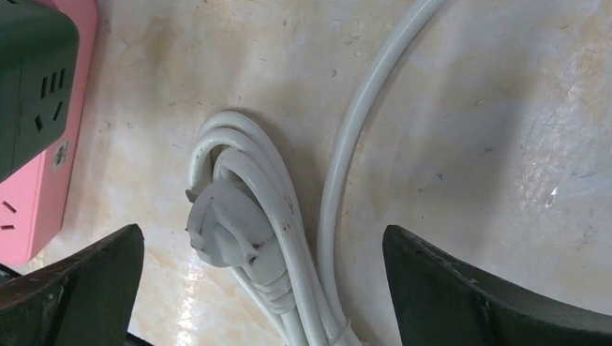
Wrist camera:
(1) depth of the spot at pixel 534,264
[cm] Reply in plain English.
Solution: The spot at pixel 534,264 sits 15.4 cm from the camera.
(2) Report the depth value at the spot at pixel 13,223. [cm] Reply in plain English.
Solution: The estimated depth of the spot at pixel 13,223 from the camera is 19.5 cm.
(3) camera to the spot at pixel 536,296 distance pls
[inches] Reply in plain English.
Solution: The distance between the lens and the spot at pixel 536,296 is 3.5 in.
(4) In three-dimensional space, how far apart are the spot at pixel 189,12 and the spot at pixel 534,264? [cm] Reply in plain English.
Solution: A string stretched from the spot at pixel 189,12 to the spot at pixel 534,264 would measure 16.6 cm.
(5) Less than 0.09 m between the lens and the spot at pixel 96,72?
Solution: no
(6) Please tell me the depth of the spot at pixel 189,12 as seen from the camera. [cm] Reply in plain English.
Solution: The spot at pixel 189,12 appears at a camera distance of 16.5 cm.
